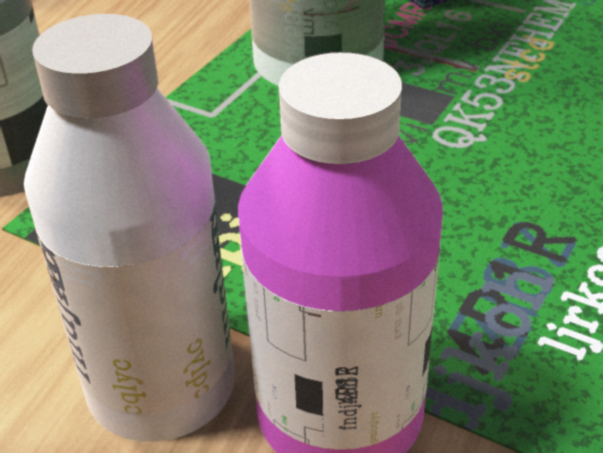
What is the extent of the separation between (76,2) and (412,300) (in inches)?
14.51

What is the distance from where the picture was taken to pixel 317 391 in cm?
25.6

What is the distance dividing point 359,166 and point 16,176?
220mm

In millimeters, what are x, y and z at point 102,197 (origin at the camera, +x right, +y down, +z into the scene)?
(-52, -7, 234)

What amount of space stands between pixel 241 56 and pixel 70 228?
0.851ft

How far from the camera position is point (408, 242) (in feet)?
0.751

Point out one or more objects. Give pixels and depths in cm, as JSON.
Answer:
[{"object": "bottle", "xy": [129, 232], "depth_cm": 23.8}]

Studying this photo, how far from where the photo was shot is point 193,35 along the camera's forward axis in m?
0.501

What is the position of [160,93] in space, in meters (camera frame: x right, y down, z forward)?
(-0.038, -0.036, 0.244)

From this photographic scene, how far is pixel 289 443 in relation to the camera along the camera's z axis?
279 mm

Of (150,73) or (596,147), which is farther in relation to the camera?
(596,147)

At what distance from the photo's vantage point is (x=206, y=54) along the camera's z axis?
1.590ft

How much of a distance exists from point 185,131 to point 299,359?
0.070 metres

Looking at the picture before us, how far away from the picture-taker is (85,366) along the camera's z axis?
0.282m

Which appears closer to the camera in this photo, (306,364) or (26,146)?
(306,364)

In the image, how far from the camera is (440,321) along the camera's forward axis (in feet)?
1.087

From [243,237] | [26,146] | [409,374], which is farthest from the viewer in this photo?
[26,146]

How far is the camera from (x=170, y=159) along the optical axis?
0.787ft
